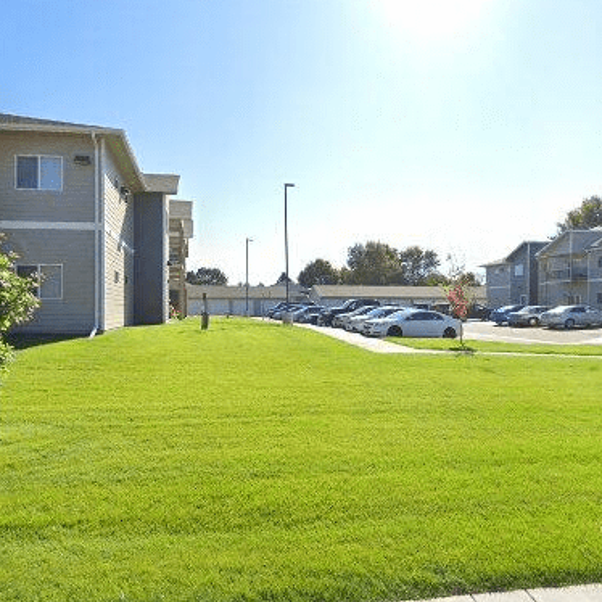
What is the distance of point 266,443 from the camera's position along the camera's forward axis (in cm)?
730

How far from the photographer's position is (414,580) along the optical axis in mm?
4196

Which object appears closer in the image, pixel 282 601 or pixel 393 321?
pixel 282 601

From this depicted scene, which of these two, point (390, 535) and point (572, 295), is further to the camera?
point (572, 295)

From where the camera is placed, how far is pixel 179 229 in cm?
3682

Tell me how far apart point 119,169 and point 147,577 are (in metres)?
22.1

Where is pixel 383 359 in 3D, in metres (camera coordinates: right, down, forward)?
(2.25, 1.64, 16.29)

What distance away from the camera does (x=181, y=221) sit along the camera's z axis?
36.6 meters

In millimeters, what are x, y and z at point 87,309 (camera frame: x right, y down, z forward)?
(-7190, 319, 19407)

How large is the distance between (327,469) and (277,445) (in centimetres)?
101

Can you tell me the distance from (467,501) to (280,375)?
7464 mm

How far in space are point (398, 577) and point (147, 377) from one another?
8545 mm

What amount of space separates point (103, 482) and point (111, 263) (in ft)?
55.7

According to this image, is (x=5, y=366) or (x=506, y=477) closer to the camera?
(x=506, y=477)

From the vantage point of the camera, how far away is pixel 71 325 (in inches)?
757

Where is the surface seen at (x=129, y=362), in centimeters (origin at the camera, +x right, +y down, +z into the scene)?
(-406, 147, 1363)

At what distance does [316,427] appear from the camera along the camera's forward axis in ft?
26.9

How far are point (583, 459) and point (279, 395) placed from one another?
5068 mm

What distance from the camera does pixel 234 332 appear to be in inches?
993

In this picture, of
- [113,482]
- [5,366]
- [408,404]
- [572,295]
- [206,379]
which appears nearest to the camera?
[113,482]

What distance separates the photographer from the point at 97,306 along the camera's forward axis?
1947 cm

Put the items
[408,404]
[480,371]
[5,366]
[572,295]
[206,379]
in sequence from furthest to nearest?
[572,295]
[480,371]
[206,379]
[408,404]
[5,366]

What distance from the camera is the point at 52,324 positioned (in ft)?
62.5
